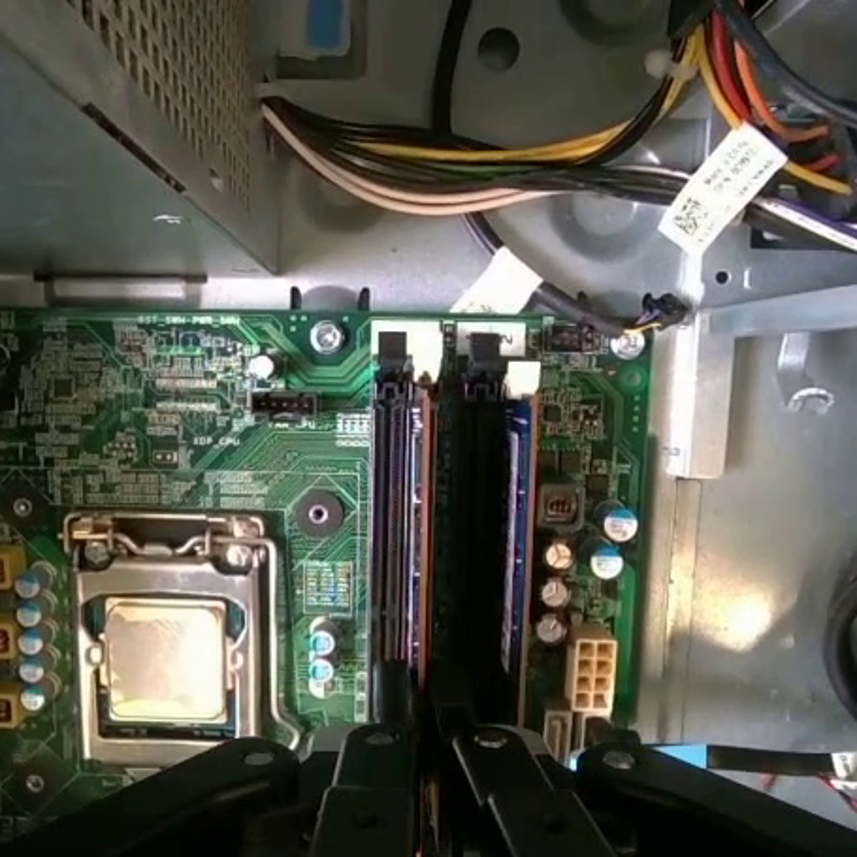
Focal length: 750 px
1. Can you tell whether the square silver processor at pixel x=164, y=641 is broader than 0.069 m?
No
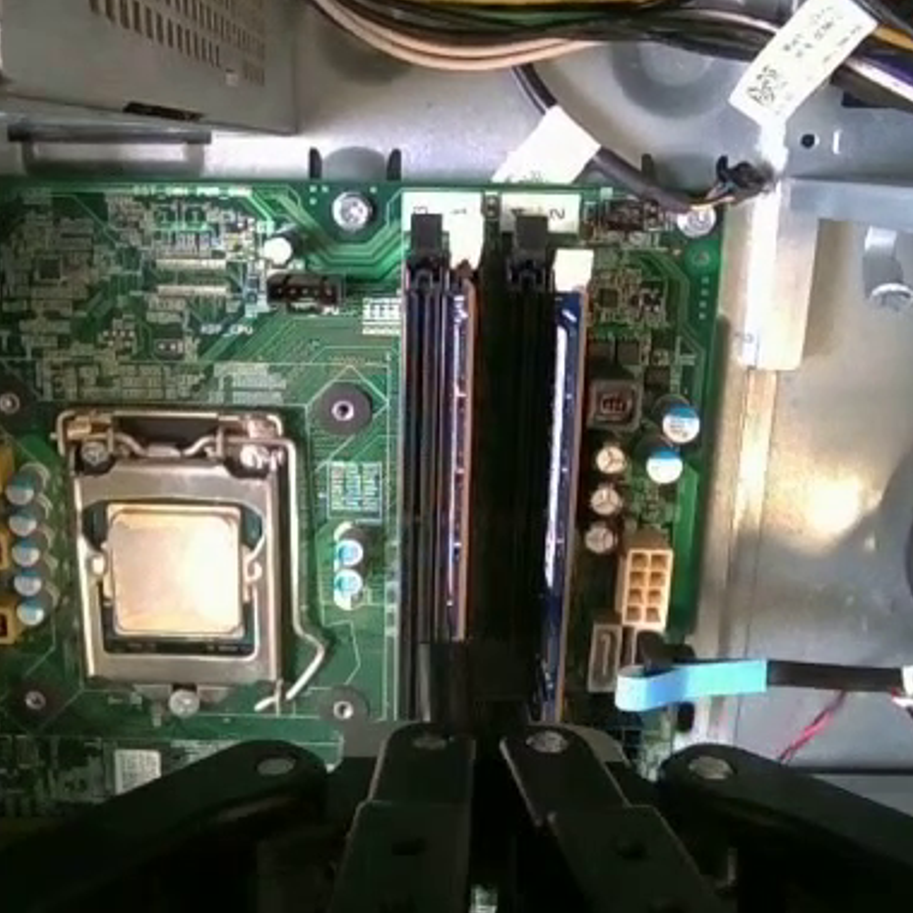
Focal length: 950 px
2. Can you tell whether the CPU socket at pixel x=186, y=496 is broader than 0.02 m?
Yes
